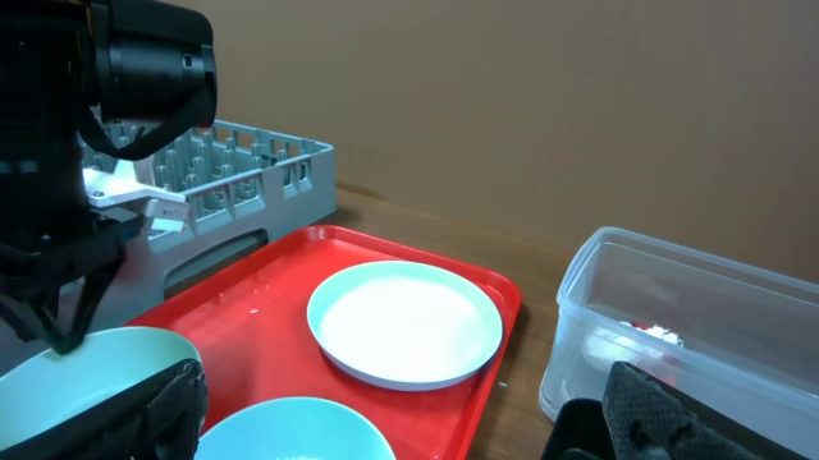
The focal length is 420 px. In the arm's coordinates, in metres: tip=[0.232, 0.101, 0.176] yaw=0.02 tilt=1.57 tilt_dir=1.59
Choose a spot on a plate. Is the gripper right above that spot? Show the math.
Plate: pixel (403, 318)
Going straight down, the gripper lands: below the picture
Error right in the picture ~ 0.015 m
Error up in the picture ~ 0.270 m
Picture right, in the arm's axes = (cos(yaw), sin(yaw)) = (cos(0.02), sin(0.02)) = (1.000, 0.020)
Picture up, in the arm's axes = (-sin(yaw), cos(yaw)) = (-0.020, 1.000)
Move = error right * picture right + error up * picture up = 0.015 * (1.000, 0.020) + 0.270 * (-0.020, 1.000) = (0.010, 0.270) m
Target = tip + move = (0.232, 0.101) + (0.010, 0.270) = (0.242, 0.371) m
Length of the move = sqrt(0.010**2 + 0.270**2) = 0.270 m
Lined up (within 0.02 m)? 0.270 >= 0.02, so no
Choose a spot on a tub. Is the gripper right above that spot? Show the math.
Tub: pixel (692, 307)
Going straight down, the gripper lands: below the picture
Error right in the picture ~ 0.289 m
Error up in the picture ~ 0.257 m
Picture right, in the arm's axes = (cos(yaw), sin(yaw)) = (cos(0.02), sin(0.02)) = (1.000, 0.020)
Picture up, in the arm's axes = (-sin(yaw), cos(yaw)) = (-0.020, 1.000)
Move = error right * picture right + error up * picture up = 0.289 * (1.000, 0.020) + 0.257 * (-0.020, 1.000) = (0.284, 0.263) m
Target = tip + move = (0.232, 0.101) + (0.284, 0.263) = (0.516, 0.364) m
Length of the move = sqrt(0.284**2 + 0.263**2) = 0.387 m
Lined up (within 0.02 m)? 0.387 >= 0.02, so no
